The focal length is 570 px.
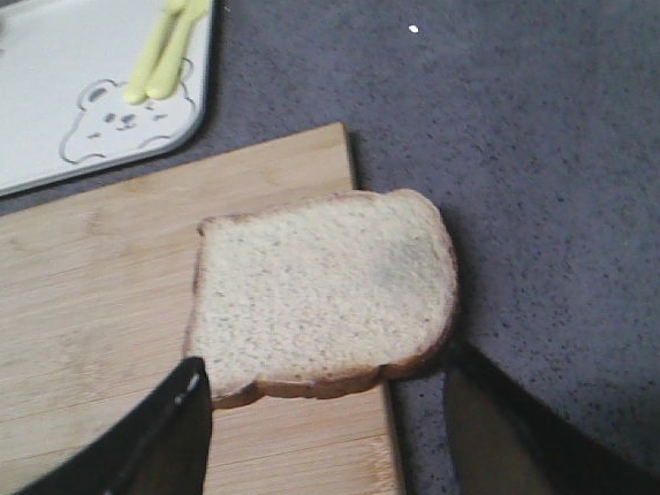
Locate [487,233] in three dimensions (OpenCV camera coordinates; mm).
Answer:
(86, -8, 312)

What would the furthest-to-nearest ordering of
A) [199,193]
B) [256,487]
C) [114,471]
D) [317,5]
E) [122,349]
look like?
[317,5]
[199,193]
[122,349]
[256,487]
[114,471]

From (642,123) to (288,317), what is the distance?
22.4 centimetres

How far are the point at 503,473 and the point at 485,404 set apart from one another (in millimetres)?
10

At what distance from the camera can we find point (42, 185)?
0.440m

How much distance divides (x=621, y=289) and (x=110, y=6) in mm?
513

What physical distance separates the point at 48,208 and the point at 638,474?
406 mm

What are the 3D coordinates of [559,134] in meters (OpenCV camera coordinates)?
(0.133, -0.066, 0.332)

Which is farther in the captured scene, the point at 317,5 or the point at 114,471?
the point at 317,5

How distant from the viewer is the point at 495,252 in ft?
0.999

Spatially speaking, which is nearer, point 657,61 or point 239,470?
point 239,470

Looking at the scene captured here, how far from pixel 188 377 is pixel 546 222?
0.250 meters

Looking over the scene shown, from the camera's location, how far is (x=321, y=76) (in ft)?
1.367

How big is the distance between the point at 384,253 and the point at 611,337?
0.111m

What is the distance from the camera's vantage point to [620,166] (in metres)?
0.311

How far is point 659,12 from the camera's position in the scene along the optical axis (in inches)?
14.14

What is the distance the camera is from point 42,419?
1.017 feet

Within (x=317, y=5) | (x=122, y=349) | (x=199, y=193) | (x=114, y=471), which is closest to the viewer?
(x=114, y=471)

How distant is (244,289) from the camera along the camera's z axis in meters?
0.296

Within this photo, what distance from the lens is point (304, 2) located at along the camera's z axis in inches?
18.55

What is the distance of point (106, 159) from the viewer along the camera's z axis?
0.417 m

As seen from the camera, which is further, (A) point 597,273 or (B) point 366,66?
(B) point 366,66

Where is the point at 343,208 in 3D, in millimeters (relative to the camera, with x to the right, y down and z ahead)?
(7, -21, 304)
